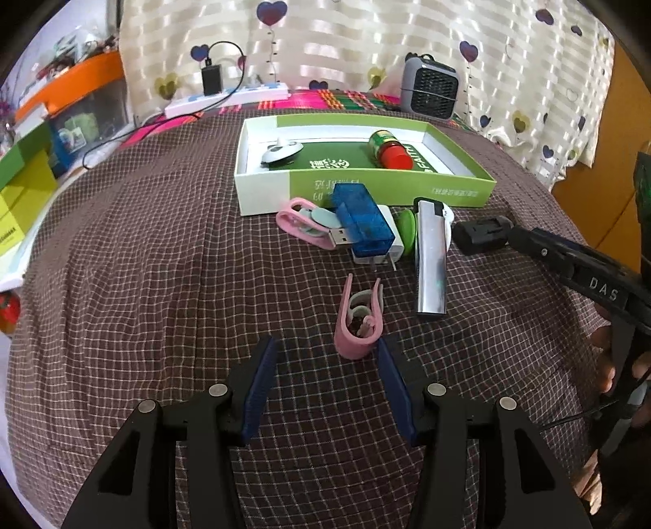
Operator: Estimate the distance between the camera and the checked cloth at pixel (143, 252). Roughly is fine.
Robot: 156 mm
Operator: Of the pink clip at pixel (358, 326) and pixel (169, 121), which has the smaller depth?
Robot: The pink clip at pixel (358, 326)
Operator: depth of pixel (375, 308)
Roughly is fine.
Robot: 124 mm
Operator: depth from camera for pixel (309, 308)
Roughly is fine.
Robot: 141 mm
